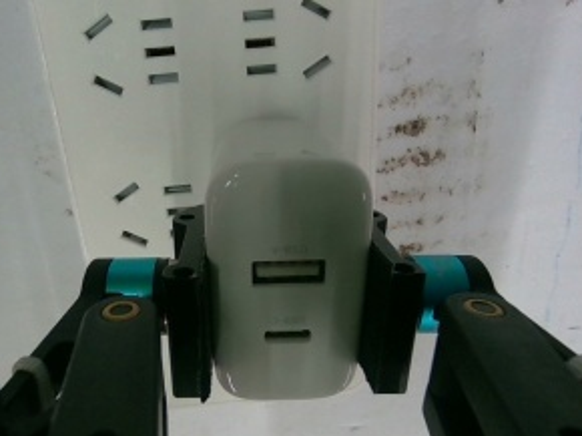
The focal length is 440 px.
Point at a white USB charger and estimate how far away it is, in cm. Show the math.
Location: (287, 302)
Endpoints: (213, 278), (364, 278)
Size in the image = 364 - 213 = 151 px
True size ≈ 3.1 cm
Depth = focal length · true size / size in the image = 440 · 3.1 / 151 = 9.0 cm
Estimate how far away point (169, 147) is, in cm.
11.7
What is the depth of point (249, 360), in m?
0.094
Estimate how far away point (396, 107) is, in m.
0.144
